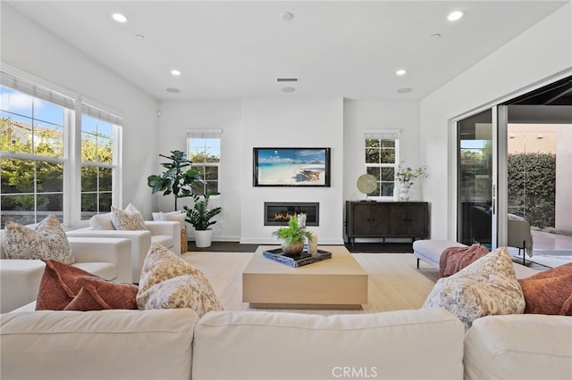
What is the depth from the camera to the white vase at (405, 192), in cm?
560.2
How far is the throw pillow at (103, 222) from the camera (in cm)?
351.1
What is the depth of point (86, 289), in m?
1.02
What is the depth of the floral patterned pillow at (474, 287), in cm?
101.6
